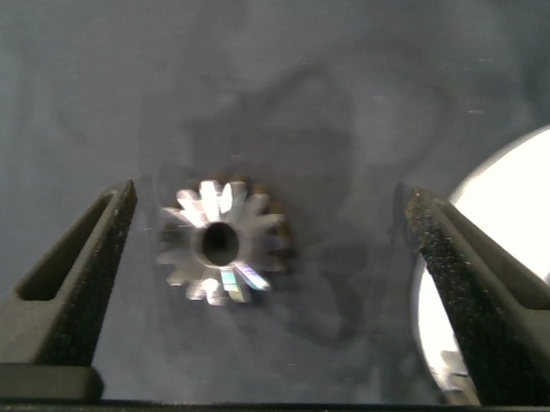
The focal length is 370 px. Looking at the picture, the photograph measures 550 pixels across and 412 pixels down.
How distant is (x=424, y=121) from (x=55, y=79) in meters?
0.135

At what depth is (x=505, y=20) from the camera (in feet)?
0.439

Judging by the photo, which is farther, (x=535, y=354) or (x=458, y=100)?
(x=458, y=100)

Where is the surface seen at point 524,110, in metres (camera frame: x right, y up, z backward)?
(0.088, 0.034, -0.140)

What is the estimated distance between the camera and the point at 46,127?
13.1 cm

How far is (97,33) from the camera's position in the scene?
0.415 ft

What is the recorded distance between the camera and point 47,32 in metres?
0.125

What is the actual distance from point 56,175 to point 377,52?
12.6cm

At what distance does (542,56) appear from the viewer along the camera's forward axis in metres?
0.137

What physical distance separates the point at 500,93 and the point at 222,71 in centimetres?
9.8

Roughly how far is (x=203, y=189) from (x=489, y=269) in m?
0.079

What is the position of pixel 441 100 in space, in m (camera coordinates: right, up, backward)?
(0.059, 0.038, -0.137)

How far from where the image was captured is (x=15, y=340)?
0.204 ft

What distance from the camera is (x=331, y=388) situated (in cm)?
15.7

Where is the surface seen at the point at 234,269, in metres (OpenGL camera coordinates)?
(-0.014, -0.021, -0.121)

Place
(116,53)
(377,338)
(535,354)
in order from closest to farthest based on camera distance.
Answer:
(535,354) → (116,53) → (377,338)

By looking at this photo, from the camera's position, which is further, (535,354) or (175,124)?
(175,124)

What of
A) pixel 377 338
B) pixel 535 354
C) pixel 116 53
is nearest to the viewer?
pixel 535 354

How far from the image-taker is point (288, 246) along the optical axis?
0.474 feet

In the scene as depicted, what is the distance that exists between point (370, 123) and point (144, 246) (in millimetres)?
97

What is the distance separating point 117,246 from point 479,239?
0.097 meters

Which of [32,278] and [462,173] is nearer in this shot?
[32,278]

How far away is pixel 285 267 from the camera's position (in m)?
0.147
